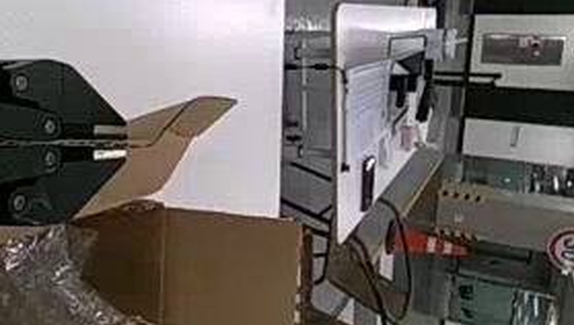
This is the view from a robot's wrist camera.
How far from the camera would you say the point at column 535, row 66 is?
851.4 centimetres.

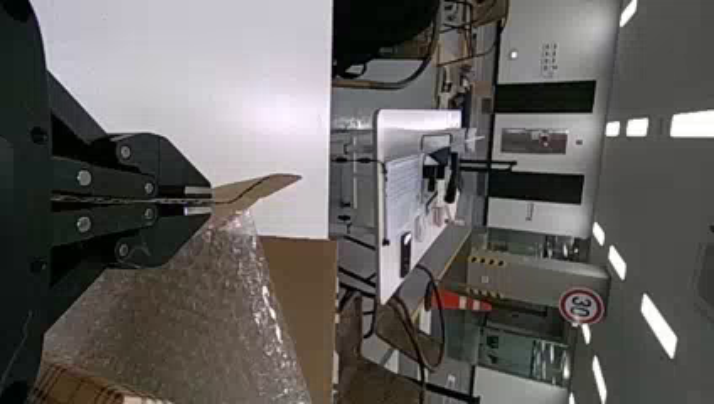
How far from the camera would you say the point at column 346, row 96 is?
257.8 centimetres.

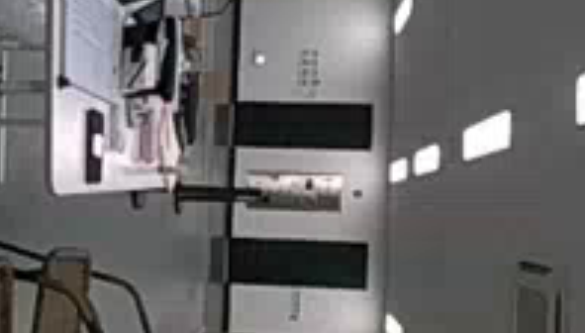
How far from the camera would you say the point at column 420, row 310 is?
746.7 centimetres.

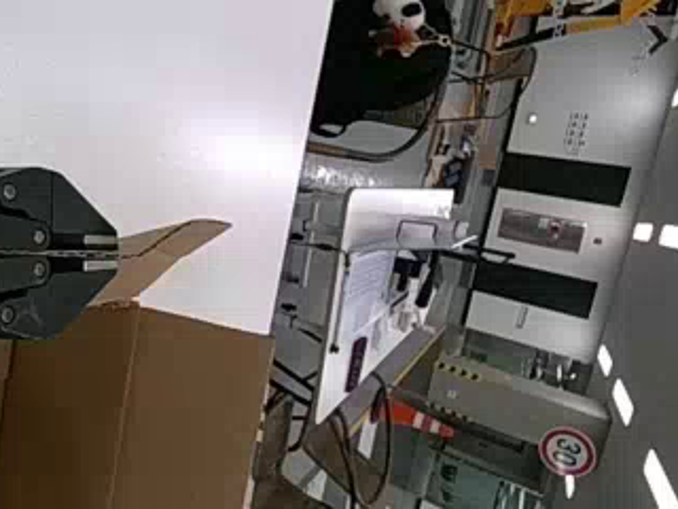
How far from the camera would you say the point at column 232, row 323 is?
50.4 centimetres.

